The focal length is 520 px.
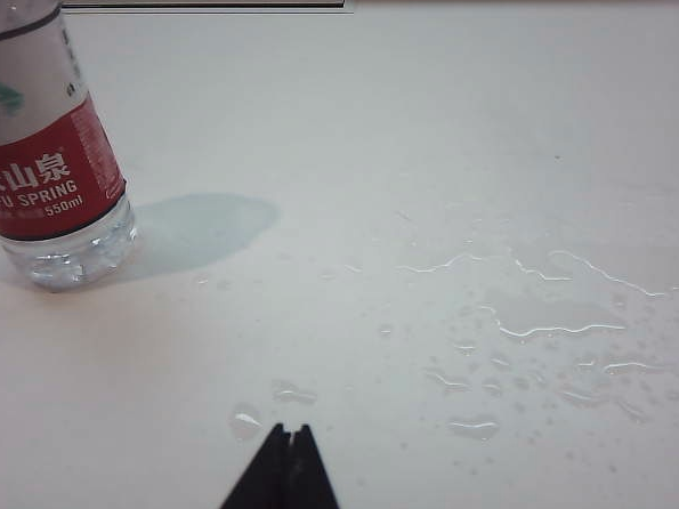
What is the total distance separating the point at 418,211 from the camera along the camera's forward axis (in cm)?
30.9

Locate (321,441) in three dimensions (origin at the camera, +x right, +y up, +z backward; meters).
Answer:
(-0.007, -0.073, -0.205)

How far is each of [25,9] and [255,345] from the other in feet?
0.53

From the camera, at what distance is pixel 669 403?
212 mm

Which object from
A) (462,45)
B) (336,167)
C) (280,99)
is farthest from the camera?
(462,45)

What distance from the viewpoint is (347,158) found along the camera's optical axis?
0.35m

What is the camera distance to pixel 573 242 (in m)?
0.28

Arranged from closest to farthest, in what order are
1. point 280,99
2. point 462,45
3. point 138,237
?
point 138,237 → point 280,99 → point 462,45

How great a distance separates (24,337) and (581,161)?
337 mm

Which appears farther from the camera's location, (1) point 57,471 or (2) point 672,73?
(2) point 672,73

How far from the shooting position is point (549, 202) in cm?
31.0

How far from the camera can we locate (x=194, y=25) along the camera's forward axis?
1.810ft

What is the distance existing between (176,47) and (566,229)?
1.330ft

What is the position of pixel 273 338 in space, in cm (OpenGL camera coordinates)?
(-3.1, -3.9, -24.3)

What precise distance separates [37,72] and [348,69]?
30.1 centimetres

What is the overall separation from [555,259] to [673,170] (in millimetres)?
126

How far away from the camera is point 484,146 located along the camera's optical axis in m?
0.36

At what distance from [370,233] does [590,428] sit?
145 mm

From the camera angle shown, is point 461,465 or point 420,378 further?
point 420,378

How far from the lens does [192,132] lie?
0.39 meters

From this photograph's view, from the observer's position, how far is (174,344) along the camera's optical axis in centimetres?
24.3

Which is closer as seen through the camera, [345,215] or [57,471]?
[57,471]

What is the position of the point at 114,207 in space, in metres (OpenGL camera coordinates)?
(-0.111, 0.023, -0.258)
